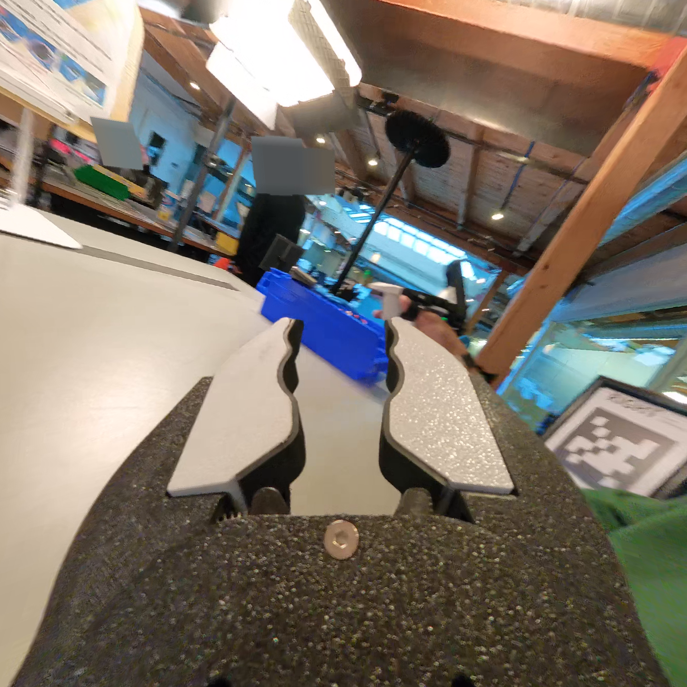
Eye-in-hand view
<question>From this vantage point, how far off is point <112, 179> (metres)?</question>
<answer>1.79m</answer>
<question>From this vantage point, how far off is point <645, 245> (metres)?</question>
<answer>3.68m</answer>
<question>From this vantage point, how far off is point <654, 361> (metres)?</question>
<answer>2.89m</answer>
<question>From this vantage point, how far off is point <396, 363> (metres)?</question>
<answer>0.10m</answer>
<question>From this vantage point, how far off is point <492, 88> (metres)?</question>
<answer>1.89m</answer>
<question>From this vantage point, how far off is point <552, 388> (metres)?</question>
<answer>4.03m</answer>
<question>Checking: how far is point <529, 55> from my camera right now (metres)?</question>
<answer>1.81m</answer>
